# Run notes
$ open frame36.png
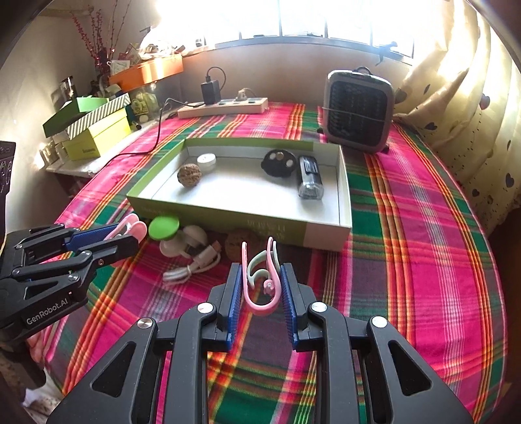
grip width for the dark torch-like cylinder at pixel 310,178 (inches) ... 0.9
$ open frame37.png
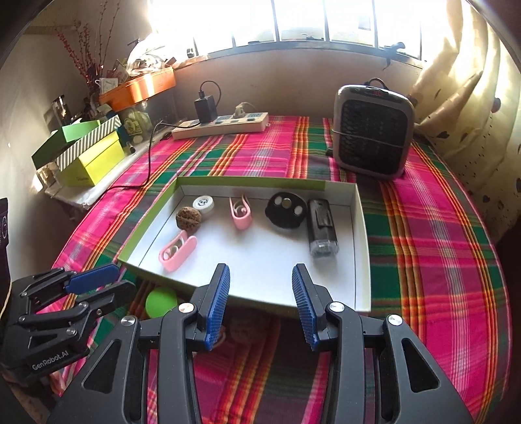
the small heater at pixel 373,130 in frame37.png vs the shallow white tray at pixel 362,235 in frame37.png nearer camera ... shallow white tray
